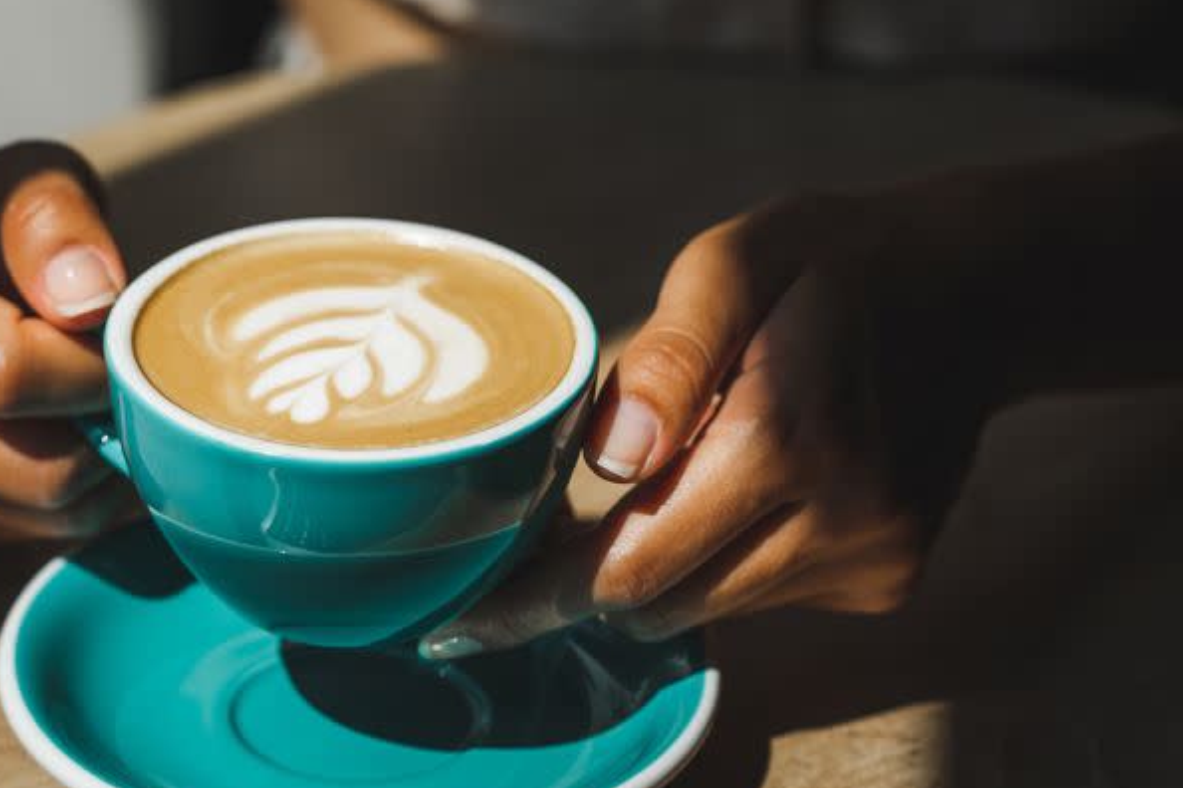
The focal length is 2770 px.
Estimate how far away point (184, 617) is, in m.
0.65
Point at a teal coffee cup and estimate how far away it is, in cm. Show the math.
Location: (339, 498)
Opposite edges: (96, 446), (562, 490)
Size in the image = √((562 − 96)² + (490 − 446)²) = 468 px
True size ≈ 9.6 cm
Distance = focal length × true size ÷ size in the image = 2770 × 9.6 ÷ 468 = 56.8 cm
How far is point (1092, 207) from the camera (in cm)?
73.1
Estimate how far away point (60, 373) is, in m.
0.62
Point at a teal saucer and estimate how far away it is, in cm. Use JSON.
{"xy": [331, 721], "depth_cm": 61.5}
